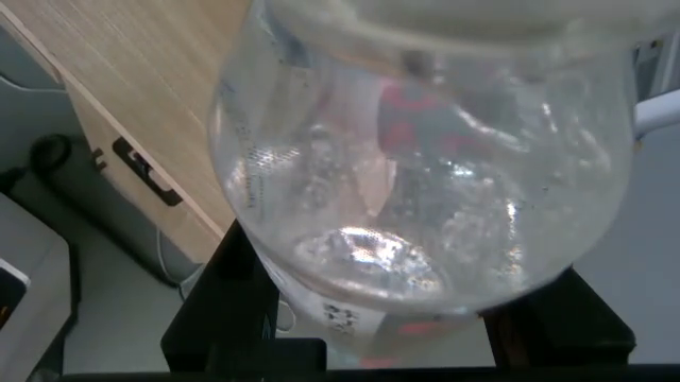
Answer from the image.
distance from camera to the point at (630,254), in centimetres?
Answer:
161.6 centimetres.
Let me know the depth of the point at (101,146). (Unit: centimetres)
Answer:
54.8 centimetres.
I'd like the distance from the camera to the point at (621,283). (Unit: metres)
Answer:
1.557 metres.
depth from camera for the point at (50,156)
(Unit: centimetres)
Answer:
89.6 centimetres.
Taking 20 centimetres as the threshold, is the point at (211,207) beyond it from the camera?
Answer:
Yes.
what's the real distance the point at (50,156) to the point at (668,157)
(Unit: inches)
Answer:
105.2 inches.
